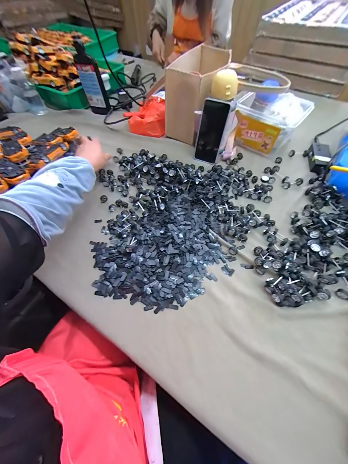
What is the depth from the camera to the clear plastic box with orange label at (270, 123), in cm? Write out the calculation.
Edge pixels: (236, 108), (314, 108)
Real size across the line of sight ≈ 25.2 cm
Size in pixels = 314 - 236 = 78 px
Focal length ≈ 170 px
Distance = focal length × real size / size in pixels = 170 × 25.2 / 78 = 54.9 cm
